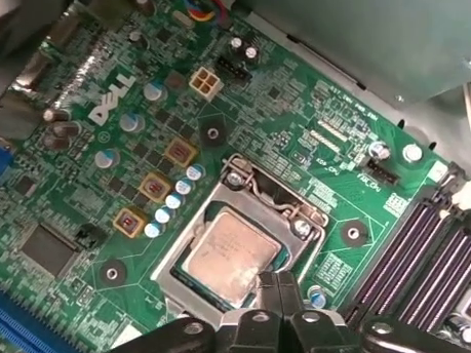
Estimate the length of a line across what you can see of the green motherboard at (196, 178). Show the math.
True span ≈ 15.9 cm
Endpoints: (81, 351), (284, 47)
Span in the image = √((284 − 81)² + (351 − 47)²) = 366 px
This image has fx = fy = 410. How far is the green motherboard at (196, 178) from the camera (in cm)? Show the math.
Depth = focal length × true span / span in the image = 410 × 15.9 / 366 = 17.8 cm
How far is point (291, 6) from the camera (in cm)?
15.9
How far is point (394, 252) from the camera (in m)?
0.169
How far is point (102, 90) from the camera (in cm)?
18.1
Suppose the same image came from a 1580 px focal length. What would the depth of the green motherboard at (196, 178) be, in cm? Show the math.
Depth = focal length × true span / span in the image = 1580 × 15.9 / 366 = 68.6 cm
